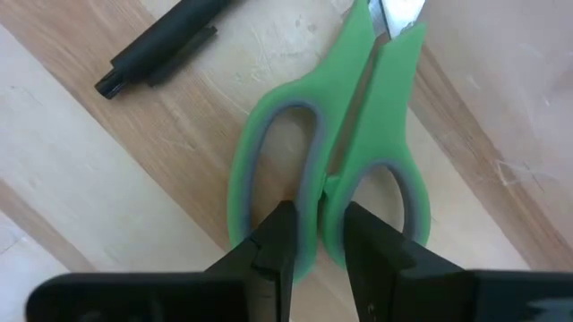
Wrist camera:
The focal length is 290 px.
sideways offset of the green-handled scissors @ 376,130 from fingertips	1.9 cm to the right
